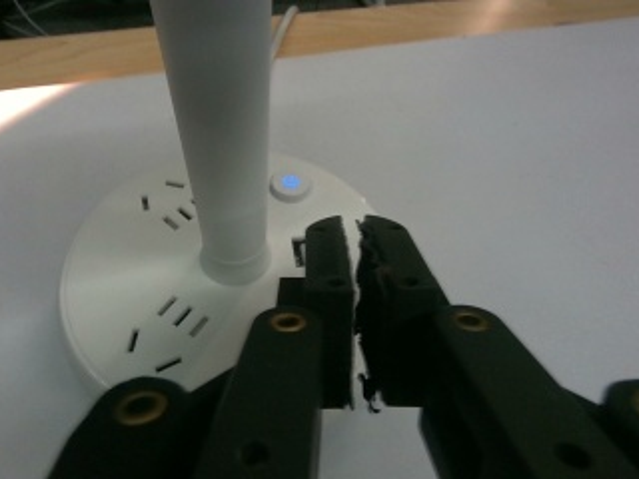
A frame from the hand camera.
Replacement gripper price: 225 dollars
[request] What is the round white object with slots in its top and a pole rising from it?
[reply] It is a power strip base with several electrical outlets.
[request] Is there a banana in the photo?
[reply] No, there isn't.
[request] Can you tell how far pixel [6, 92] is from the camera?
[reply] 23.8 cm
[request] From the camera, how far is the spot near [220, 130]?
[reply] 9.9 cm
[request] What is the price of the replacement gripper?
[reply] The replacement gripper costs 225 dollars.
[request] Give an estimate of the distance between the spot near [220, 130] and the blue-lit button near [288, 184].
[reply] 7.5 cm
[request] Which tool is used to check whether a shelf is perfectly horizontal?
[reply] A spirit level
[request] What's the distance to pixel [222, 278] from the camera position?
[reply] 14.2 cm
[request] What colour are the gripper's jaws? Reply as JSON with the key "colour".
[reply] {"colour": "black"}
